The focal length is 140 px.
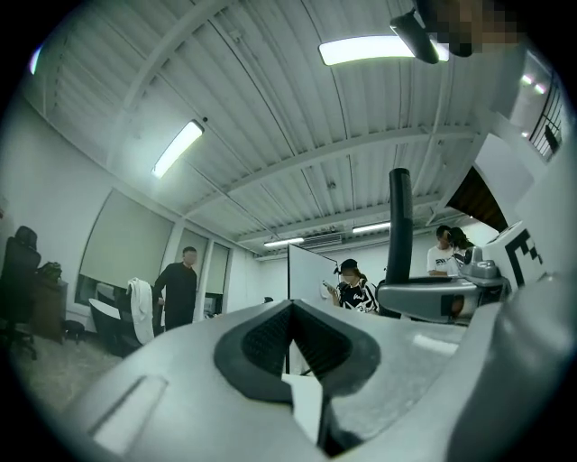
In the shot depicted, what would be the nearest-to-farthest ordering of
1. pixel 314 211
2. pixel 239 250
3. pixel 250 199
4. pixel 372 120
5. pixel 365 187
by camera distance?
pixel 372 120
pixel 365 187
pixel 250 199
pixel 314 211
pixel 239 250

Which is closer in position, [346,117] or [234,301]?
[346,117]

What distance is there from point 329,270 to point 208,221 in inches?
118.69

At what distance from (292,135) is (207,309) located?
4.07m

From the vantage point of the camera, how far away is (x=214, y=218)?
10.046 feet

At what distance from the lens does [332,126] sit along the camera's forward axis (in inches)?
51.56

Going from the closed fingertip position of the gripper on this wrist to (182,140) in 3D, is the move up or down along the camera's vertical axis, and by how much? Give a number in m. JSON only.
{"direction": "up", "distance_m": 0.992}

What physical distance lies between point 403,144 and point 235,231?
407.2cm

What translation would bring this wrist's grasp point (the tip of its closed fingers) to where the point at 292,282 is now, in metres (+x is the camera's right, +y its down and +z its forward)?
(0.016, 0.430, 1.103)

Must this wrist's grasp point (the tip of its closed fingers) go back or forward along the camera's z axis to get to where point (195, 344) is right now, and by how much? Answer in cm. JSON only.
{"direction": "back", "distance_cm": 5.1}

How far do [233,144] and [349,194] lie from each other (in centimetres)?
206.9

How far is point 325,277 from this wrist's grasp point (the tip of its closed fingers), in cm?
169.8

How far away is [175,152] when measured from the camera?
3.754 feet

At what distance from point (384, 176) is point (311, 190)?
1280mm

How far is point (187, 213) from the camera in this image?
99.15 inches

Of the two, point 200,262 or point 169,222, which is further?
point 200,262

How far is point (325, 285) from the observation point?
1.56 metres

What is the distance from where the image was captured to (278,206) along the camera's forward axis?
2.71m

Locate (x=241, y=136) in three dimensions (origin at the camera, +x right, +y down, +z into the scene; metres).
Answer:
(-0.588, -1.136, 1.398)

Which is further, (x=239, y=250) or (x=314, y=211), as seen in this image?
(x=239, y=250)

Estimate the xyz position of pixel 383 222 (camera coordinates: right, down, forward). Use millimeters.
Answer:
(2048, -184, 2636)

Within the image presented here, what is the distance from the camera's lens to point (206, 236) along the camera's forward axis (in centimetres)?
322.3

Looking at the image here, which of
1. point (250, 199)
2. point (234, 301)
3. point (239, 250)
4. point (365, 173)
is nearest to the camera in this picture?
point (365, 173)

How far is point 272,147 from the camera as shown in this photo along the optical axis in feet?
5.13

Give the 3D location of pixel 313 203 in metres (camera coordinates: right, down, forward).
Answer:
(0.460, -0.540, 2.631)

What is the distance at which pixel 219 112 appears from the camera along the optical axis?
3.590 ft

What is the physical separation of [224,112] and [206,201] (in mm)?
1612
